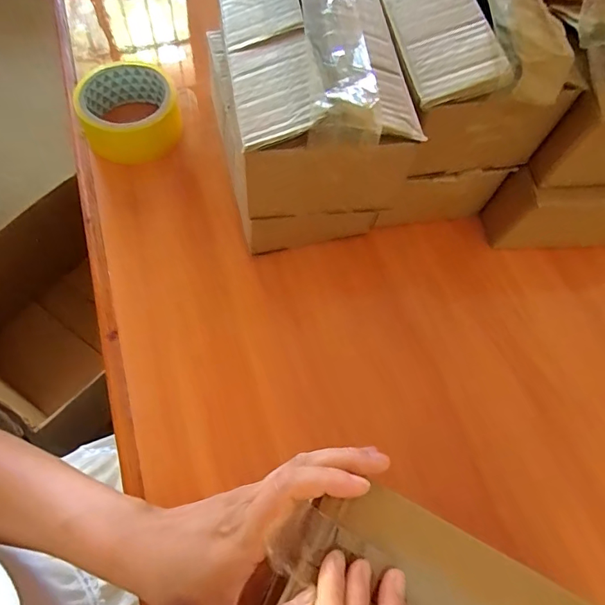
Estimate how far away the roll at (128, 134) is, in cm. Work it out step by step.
Opposite edges: (75, 113), (180, 113)
True size ≈ 10.4 cm
Size in the image = 180 − 75 = 105 px
Focal length ≈ 450 px
Distance from the camera = focal length × true size ÷ size in the image = 450 × 10.4 ÷ 105 = 44.6 cm
